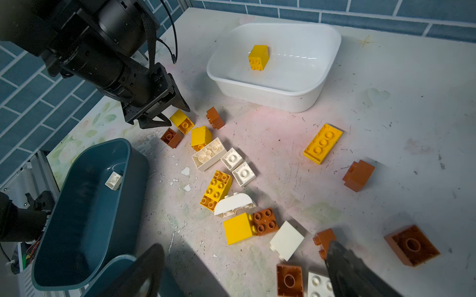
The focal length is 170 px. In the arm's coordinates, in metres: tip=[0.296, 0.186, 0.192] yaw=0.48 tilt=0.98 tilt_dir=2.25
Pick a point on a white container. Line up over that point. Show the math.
White container: pixel (306, 71)
Going straight down, the gripper lands at: (273, 250)
Gap right in the image ≈ 0.100 m
Gap up in the image ≈ 0.318 m
Image right, in the arm's axes = (cos(yaw), sin(yaw)) = (cos(0.48), sin(0.48)) = (0.887, 0.462)
Image up, in the arm's axes = (-sin(yaw), cos(yaw)) = (-0.462, 0.887)
Move = gap right * image right + gap up * image up = 0.100 * (0.887, 0.462) + 0.318 * (-0.462, 0.887) = (-0.058, 0.328) m
New position = tip + move = (0.296, 0.186) + (-0.058, 0.328) = (0.238, 0.514) m
Length of the move = sqrt((-0.058)^2 + 0.328^2) = 0.333 m
Already lined up (within 0.02 m)? 0.333 >= 0.02, so no
